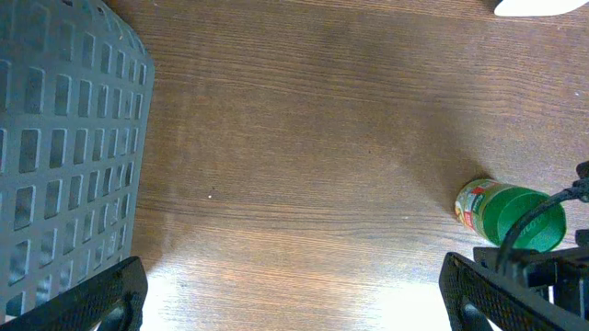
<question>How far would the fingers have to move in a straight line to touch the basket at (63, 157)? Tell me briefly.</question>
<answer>Around 21.6 cm to the basket at (63, 157).</answer>
